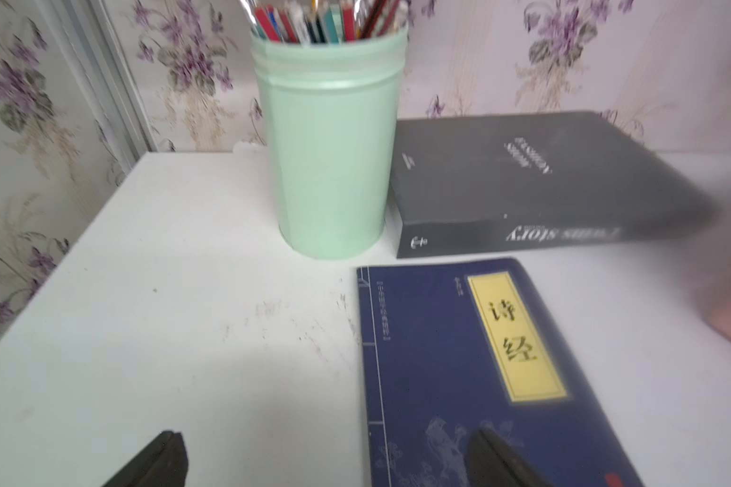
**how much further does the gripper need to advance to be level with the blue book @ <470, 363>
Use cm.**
10cm.

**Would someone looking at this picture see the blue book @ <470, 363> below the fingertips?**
No.

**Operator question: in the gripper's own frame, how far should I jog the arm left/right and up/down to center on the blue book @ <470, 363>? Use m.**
0.09m to the right and 0.06m down.

